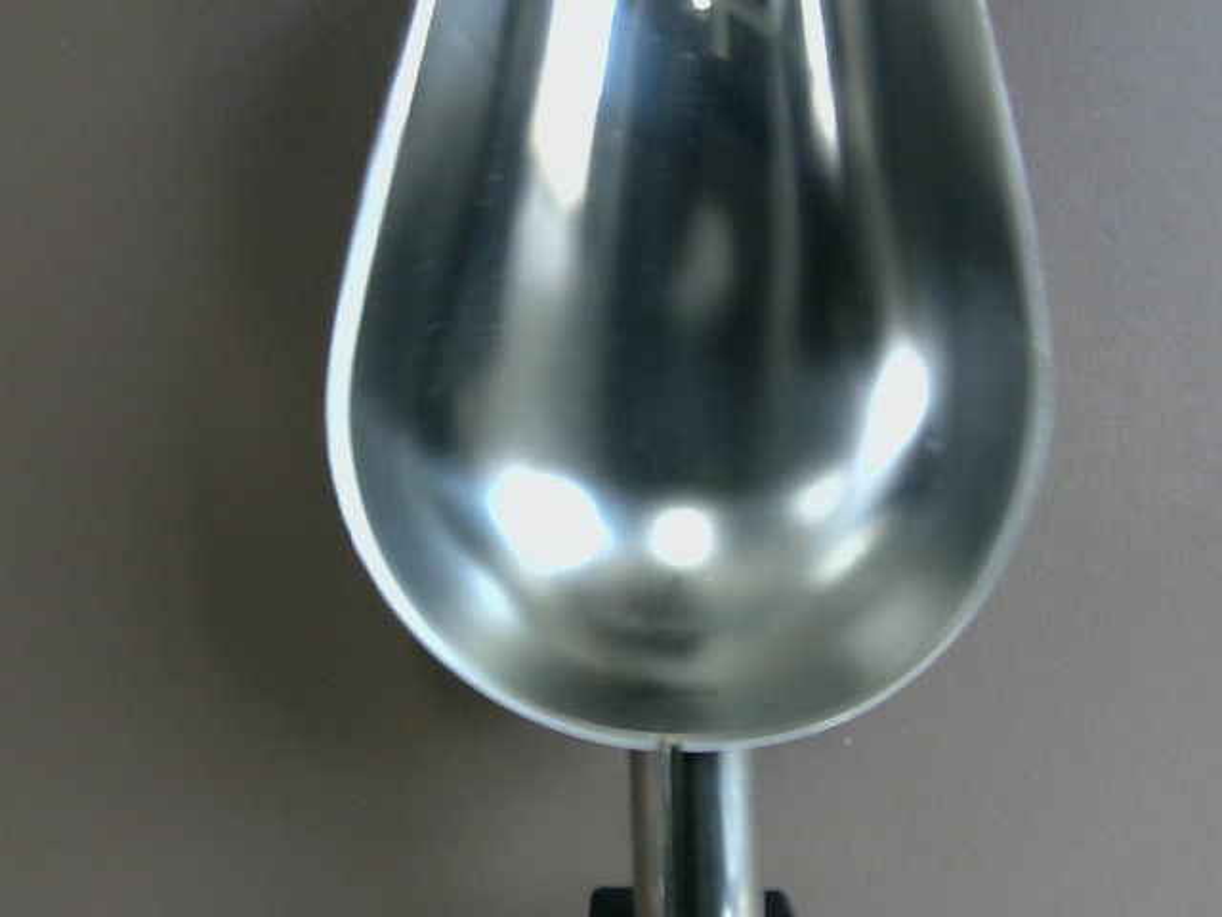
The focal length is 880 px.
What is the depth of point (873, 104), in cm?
14.2
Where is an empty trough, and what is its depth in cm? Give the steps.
Pixel: (690, 383)
Edges: (329, 458), (1043, 458)
Apparent span = 1043 - 329 = 714 px
Physical span ≈ 11.4 cm
Depth = focal length · physical span / apparent span = 880 · 11.4 / 714 = 14.1 cm
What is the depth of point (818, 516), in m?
0.138
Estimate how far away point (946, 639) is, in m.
0.131
